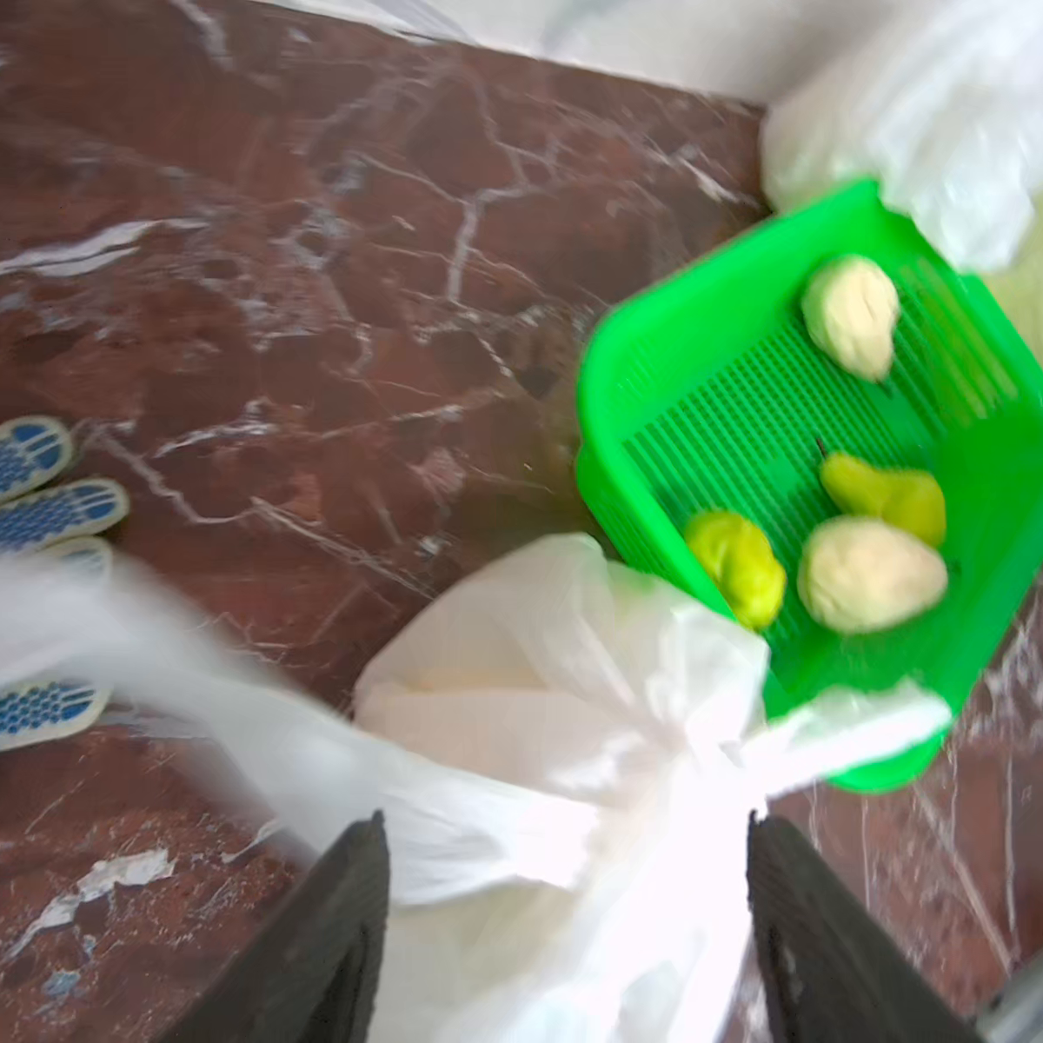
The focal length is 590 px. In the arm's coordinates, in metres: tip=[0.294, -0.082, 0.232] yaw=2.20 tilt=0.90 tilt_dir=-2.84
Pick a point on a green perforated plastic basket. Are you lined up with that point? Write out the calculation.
Green perforated plastic basket: at (714, 396)
Spot straight below the gripper: (398, 788)
Error right in the picture ~ 0.203 m
Error up in the picture ~ 0.248 m
Picture right, in the arm's axes = (cos(yaw), sin(yaw)) = (cos(2.20), sin(2.20)) = (-0.589, 0.808)
Picture up, in the arm's axes = (-sin(yaw), cos(yaw)) = (-0.808, -0.589)
Move = error right * picture right + error up * picture up = 0.203 * (-0.589, 0.808) + 0.248 * (-0.808, -0.589) = (-0.320, 0.018) m
Target = tip + move = (0.294, -0.082) + (-0.320, 0.018) = (-0.026, -0.064) m
Length of the move = sqrt((-0.320)**2 + 0.018**2) = 0.321 m
Lined up (within 0.02 m)? 0.321 >= 0.02, so no
